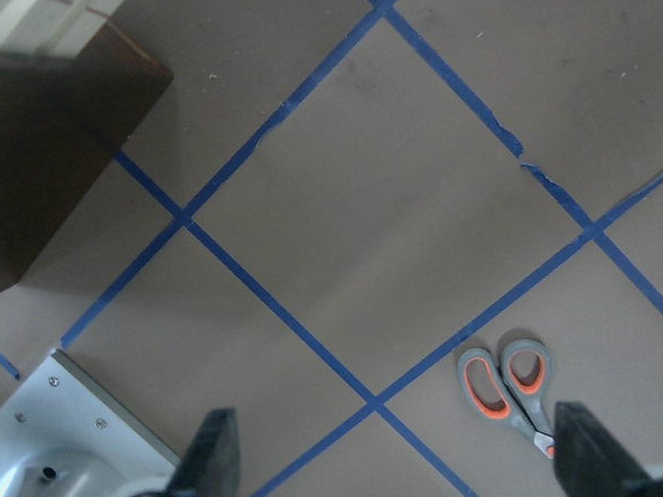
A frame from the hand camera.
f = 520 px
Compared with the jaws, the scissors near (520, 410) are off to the right.
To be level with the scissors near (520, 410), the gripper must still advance 10.8 in.
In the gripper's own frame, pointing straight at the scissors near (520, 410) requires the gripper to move down.
